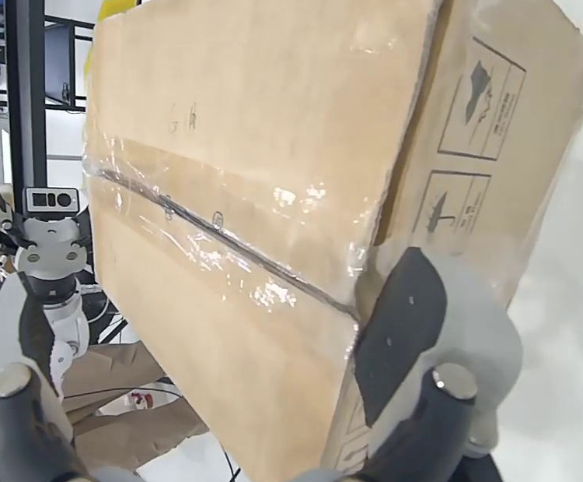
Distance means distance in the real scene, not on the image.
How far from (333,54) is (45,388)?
0.126 m

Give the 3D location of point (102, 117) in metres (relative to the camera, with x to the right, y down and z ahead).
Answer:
(-0.166, -0.105, 0.306)

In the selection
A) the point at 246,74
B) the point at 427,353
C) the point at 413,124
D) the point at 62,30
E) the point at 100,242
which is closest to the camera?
the point at 427,353

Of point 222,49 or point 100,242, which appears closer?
point 222,49

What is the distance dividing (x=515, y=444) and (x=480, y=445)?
224mm

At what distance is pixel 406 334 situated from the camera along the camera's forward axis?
0.088m

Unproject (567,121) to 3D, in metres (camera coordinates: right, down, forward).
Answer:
(0.134, -0.058, 0.194)

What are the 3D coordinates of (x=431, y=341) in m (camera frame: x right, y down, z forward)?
(0.028, 0.021, 0.080)

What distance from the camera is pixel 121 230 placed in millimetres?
293

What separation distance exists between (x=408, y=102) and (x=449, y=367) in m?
0.072

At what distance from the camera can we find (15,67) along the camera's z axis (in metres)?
0.783

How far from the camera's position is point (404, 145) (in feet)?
0.370

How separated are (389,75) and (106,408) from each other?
1.135 metres

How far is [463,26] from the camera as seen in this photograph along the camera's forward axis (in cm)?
10.6

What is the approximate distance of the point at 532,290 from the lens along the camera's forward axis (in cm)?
24.0

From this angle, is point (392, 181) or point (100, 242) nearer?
point (392, 181)

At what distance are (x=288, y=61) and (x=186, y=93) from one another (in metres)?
0.082

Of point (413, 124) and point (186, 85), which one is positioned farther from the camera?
point (186, 85)

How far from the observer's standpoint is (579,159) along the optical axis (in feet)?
0.708

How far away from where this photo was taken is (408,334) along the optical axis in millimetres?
87

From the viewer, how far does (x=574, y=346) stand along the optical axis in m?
0.229

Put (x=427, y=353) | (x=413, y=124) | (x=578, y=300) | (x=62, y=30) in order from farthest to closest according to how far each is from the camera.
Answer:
(x=62, y=30)
(x=578, y=300)
(x=413, y=124)
(x=427, y=353)

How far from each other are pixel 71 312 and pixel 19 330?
1.350 feet
